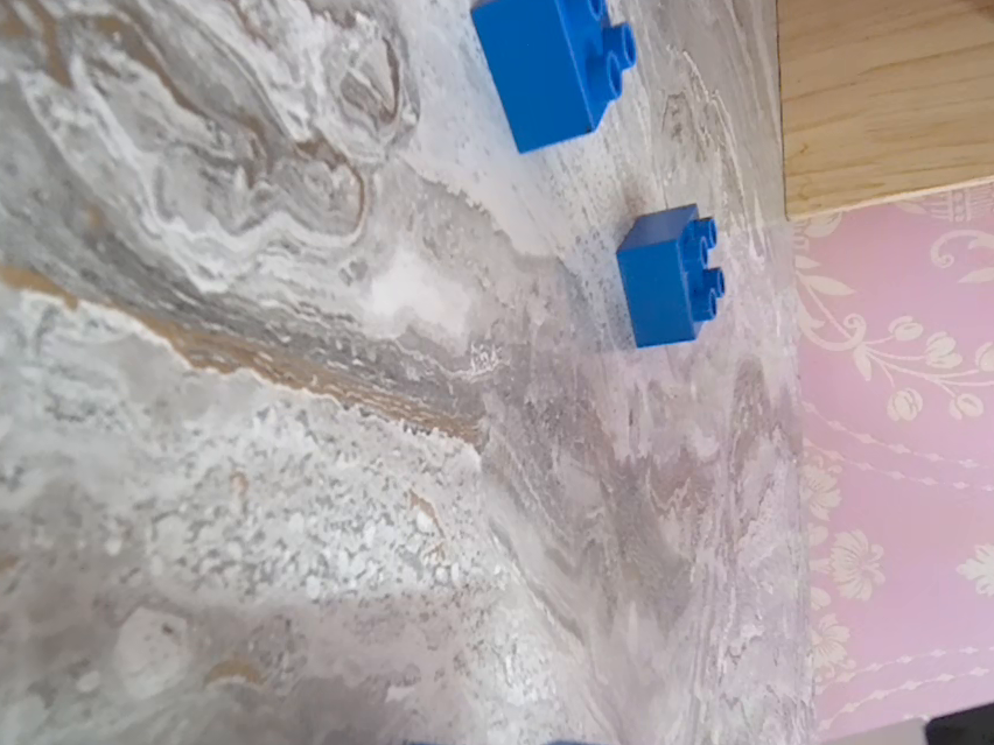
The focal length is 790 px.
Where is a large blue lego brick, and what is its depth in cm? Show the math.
Pixel: (559, 56)
Endpoints: (488, 64), (610, 23)
Span in the image = √((610 - 488)² + (64 - 23)²) = 129 px
True span ≈ 2.9 cm
Distance from the camera = focal length × true span / span in the image = 790 × 2.9 / 129 = 17.8 cm
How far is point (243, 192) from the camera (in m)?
0.111
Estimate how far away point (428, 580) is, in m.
0.148
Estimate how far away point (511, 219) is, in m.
0.184
